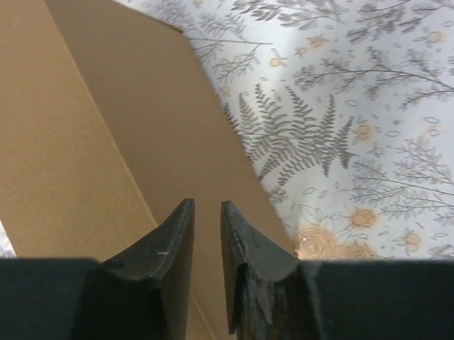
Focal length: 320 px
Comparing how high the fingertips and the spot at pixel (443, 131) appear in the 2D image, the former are lower.
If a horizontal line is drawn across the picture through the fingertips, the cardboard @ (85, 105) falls above it.
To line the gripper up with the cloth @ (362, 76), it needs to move 14.2 cm to the right.
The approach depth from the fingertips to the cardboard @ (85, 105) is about 4.3 cm.
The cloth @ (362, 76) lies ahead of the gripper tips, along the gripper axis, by 16.9 cm.
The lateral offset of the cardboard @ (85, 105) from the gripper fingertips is 6.0 cm to the left.
